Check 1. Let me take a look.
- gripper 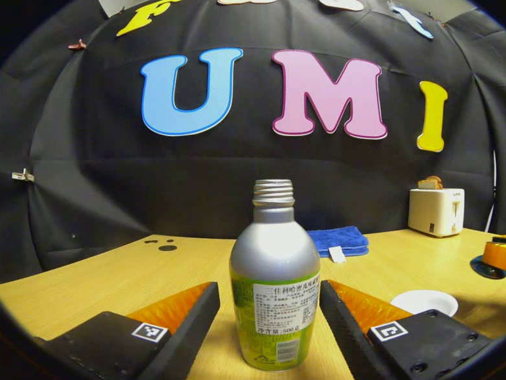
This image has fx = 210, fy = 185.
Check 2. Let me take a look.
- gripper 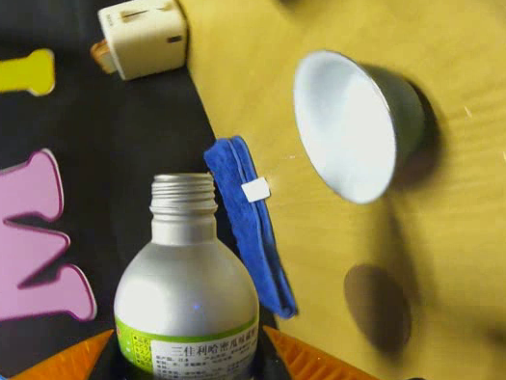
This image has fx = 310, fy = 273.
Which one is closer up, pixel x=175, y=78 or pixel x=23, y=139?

Pretty sure it's pixel x=23, y=139.

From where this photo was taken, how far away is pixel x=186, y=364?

Estimated at 93 millimetres.

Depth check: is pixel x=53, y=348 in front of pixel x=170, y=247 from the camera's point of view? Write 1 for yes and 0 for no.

0

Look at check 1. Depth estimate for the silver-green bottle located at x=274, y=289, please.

Maybe 115 millimetres.

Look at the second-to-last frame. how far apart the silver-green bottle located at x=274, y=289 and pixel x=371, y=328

Roughly 66 millimetres.

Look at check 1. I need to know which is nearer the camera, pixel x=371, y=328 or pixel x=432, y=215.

That would be pixel x=371, y=328.

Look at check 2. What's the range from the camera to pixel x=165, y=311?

I'd estimate 95 millimetres.

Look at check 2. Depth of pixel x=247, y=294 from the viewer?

It's roughly 112 millimetres from the lens.

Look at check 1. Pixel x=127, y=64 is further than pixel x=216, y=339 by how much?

Pixel x=127, y=64 sits 325 millimetres further back.

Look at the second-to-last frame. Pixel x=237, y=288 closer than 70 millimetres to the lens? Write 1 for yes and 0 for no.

0

